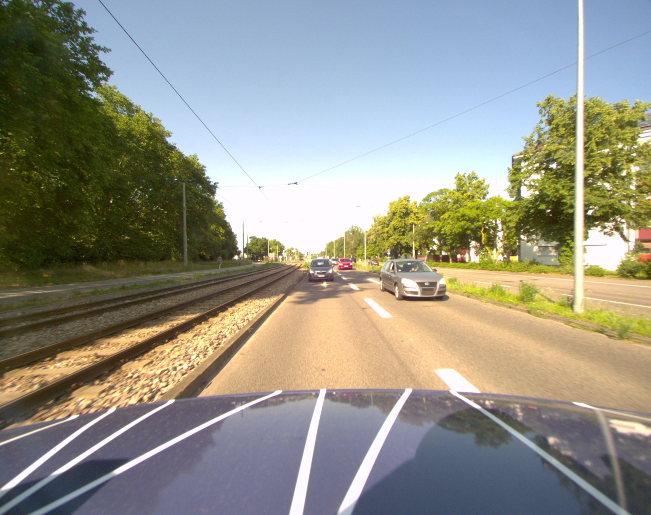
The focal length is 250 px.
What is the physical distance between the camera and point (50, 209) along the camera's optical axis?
1699 centimetres

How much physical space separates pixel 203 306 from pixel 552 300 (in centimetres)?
1203

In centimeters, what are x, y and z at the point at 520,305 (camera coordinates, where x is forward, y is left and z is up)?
(707, -545, -134)

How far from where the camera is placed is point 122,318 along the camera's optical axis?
664 centimetres

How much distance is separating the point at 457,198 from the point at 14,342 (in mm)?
36771

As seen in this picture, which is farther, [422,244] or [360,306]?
[422,244]

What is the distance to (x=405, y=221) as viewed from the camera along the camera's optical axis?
66.2 metres

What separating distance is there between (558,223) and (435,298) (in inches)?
684

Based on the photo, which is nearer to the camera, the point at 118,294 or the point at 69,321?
the point at 69,321

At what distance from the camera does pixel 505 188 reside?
20.6 metres

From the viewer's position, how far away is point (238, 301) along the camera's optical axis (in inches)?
331

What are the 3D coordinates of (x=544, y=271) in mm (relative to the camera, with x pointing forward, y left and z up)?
(20809, -17934, -1195)

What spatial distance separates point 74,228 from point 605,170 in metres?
37.6

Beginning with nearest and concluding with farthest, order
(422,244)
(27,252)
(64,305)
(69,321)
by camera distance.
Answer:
(69,321) → (64,305) → (27,252) → (422,244)

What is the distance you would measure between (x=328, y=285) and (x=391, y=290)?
227 inches

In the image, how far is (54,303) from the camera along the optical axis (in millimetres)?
8012

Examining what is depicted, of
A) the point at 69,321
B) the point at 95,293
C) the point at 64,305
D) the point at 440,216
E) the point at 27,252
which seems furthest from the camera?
the point at 440,216

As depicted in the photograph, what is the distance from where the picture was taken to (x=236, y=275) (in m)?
24.5

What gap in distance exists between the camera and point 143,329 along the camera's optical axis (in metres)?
5.78

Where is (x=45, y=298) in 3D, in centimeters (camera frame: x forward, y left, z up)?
(912, 1021, -150)

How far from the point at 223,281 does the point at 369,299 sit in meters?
12.4

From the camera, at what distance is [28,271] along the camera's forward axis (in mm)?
18840

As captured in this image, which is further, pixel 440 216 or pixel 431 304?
pixel 440 216
